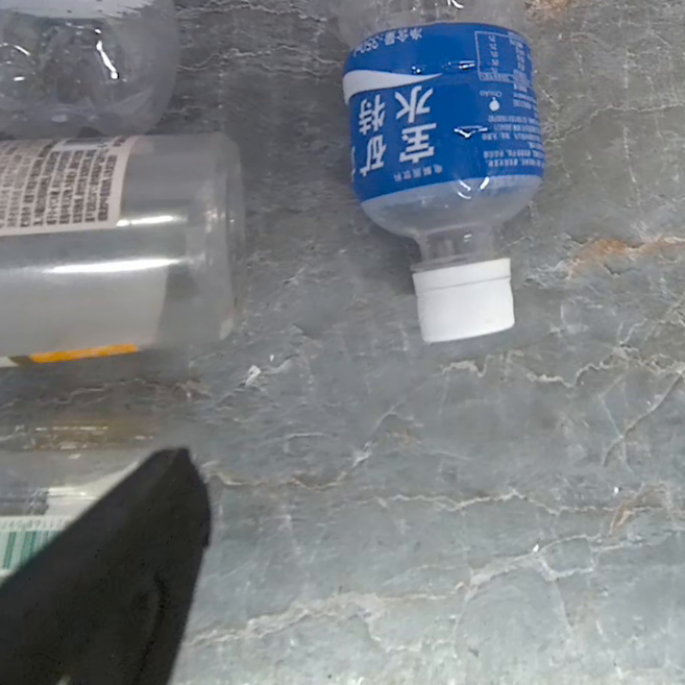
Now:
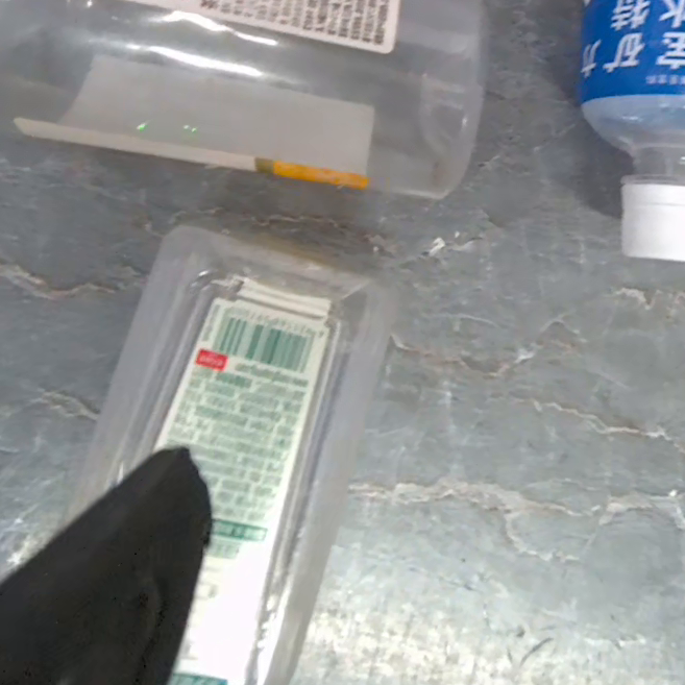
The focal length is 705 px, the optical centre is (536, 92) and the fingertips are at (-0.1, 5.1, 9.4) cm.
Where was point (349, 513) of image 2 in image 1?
[202, 664]
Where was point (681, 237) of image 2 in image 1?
[470, 314]
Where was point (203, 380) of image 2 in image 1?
out of view
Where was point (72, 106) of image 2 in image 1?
out of view
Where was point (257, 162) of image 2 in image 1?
[14, 359]
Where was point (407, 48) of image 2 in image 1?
[141, 212]
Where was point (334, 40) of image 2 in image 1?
[55, 229]
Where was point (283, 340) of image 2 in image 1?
[40, 539]
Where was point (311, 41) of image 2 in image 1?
[31, 236]
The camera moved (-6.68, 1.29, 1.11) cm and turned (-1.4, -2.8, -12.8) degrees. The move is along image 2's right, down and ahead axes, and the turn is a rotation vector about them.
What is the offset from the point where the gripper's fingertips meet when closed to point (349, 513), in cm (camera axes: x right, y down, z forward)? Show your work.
Same point in image 1: (202, 664)
Lens distortion: small
Without the rotation = (202, 664) rotated by (1.4, 2.8, 12.8) degrees = (138, 542)
Disparity in x = 138 - 349 = -211 px
Pixels from centre = 138 - 536 = -398 px
Depth = (focal length * move right - pixels from centre * move ahead) / disparity = (705 * (-6.68) - (-398) * 1.11) / (-211) = (-4709.4 - (-441.78)) / (-211) = -4267.62 / (-211) = 20.2 cm
Right of the camera ~ -5.4 cm
Down from the camera ~ 11.3 cm
Offset = (right, down, depth) - fingertips = (-5.4, 11.3, 20.2) - (-0.1, 5.1, 9.4) = (-5.3, 6.2, 10.8) cm
Would the fingertips close on that exact spot? no
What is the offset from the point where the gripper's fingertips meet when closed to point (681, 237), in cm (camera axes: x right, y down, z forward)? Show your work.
Same point in image 1: (470, 314)
Lens distortion: small
Without the rotation = (470, 314) rotated by (1.4, 2.8, 12.8) degrees = (460, 278)
Disparity in x = 460 - 681 = -221 px
Pixels from centre = 460 - 536 = -76 px
Depth = (focal length * move right - pixels from centre * move ahead) / disparity = (705 * (-6.68) - (-76) * 1.11) / (-221) = (-4709.4 - (-84.36)) / (-221) = -4625.04 / (-221) = 20.9 cm
Right of the camera ~ 4.3 cm
Down from the camera ~ 4.0 cm
Offset = (right, down, depth) - fingertips = (4.3, 4.0, 20.9) - (-0.1, 5.1, 9.4) = (4.4, -1.1, 11.5) cm
Would the fingertips close on that exact spot? no
